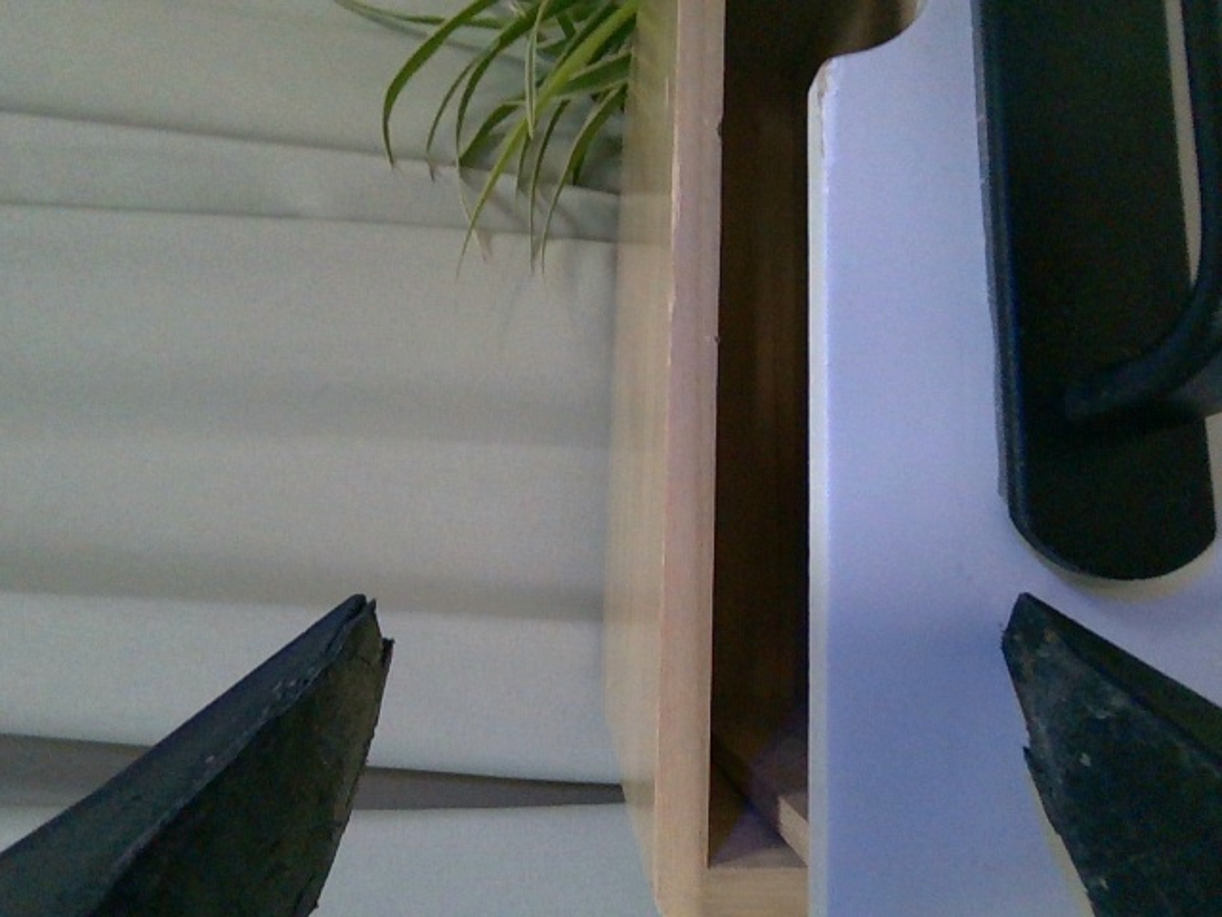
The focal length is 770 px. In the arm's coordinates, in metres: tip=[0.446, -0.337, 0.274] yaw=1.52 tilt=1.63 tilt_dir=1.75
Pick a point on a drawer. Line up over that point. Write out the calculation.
Drawer: at (898, 497)
Spot straight below the gripper: (865, 619)
Error right in the picture ≈ 0.013 m
Error up in the picture ≈ -0.011 m (as if seen from straight overhead; perspective puts the point's pixel above the landing spot)
Picture right, in the arm's axes = (cos(yaw), sin(yaw)) = (cos(1.52), sin(1.52)) = (0.051, 0.999)
Picture up, in the arm's axes = (-sin(yaw), cos(yaw)) = (-0.999, 0.051)
Move = error right * picture right + error up * picture up = 0.013 * (0.051, 0.999) + (-0.011) * (-0.999, 0.051) = (0.012, 0.012) m
Target = tip + move = (0.446, -0.337) + (0.012, 0.012) = (0.458, -0.325) m
Length of the move = sqrt(0.012^2 + 0.012^2) = 0.017 m
Lined up before moving (within 0.02 m)? 0.017 < 0.02, so yes
